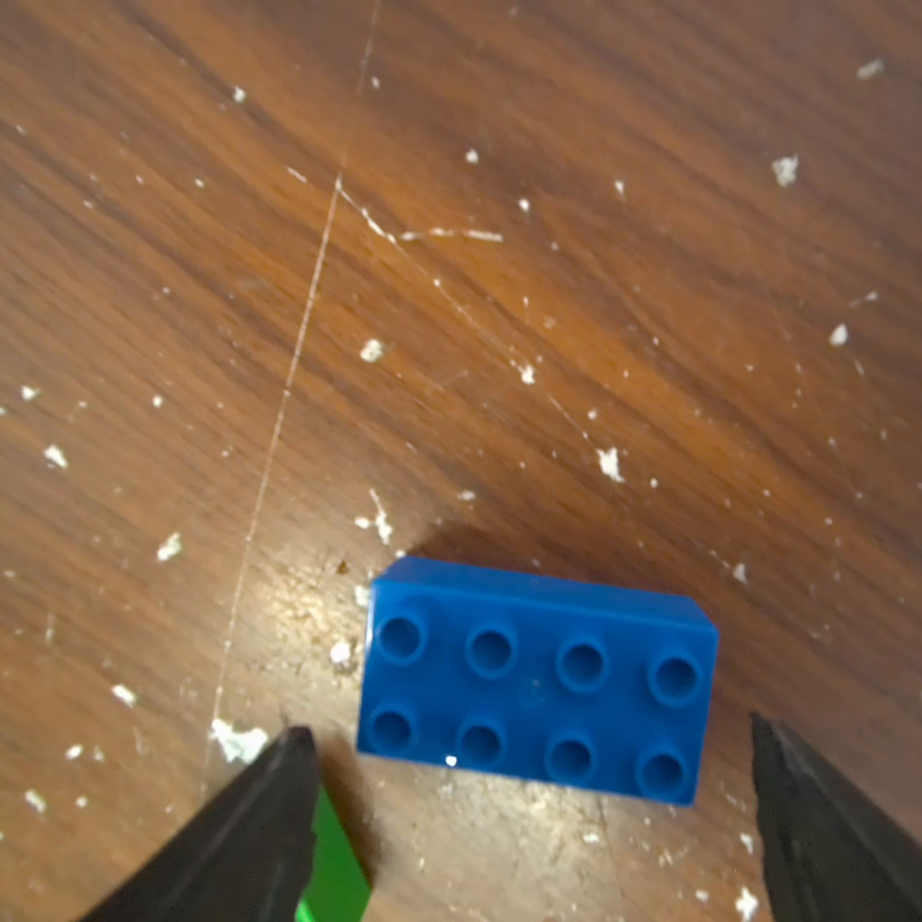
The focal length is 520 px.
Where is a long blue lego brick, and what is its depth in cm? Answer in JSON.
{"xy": [527, 677], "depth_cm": 9.3}
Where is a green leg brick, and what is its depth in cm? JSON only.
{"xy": [343, 891], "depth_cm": 10.8}
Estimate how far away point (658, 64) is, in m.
0.105
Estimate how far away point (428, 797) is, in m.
0.115
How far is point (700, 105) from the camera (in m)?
0.105
